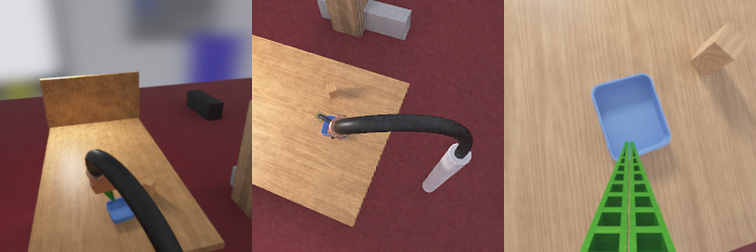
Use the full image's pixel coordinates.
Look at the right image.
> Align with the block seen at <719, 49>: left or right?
right
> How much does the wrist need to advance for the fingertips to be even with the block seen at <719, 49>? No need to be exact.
11 centimeters
